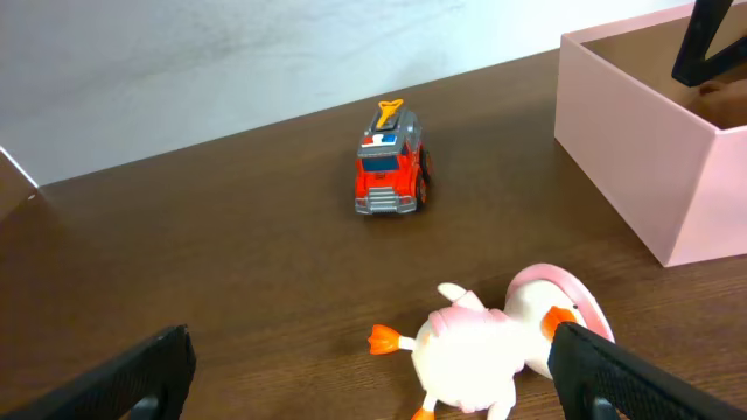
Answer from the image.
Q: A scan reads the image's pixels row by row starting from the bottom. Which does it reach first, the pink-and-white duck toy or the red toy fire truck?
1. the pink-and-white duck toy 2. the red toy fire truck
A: 1
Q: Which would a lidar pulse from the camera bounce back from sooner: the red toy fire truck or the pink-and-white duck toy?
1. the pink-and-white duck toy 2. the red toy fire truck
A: 1
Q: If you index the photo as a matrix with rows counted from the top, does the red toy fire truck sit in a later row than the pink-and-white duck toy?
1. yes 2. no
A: 2
